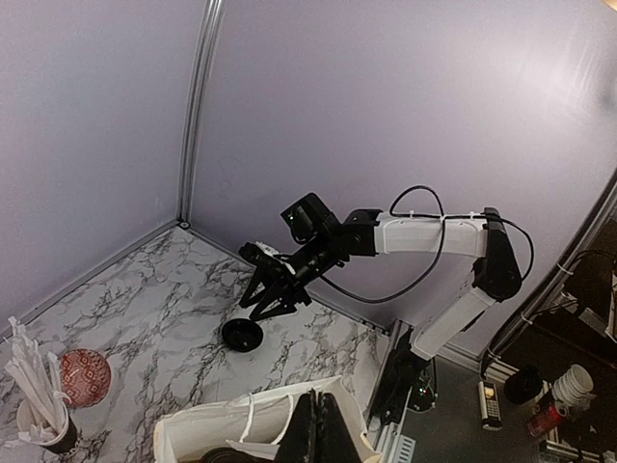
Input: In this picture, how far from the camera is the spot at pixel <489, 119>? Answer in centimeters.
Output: 57.3
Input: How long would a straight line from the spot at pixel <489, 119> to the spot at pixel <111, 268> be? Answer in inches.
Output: 37.1
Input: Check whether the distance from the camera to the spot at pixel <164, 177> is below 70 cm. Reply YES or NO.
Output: NO.
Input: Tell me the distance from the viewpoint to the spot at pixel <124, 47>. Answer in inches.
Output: 20.4
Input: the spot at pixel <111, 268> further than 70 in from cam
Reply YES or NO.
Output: NO.
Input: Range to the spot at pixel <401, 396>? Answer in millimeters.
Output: 642
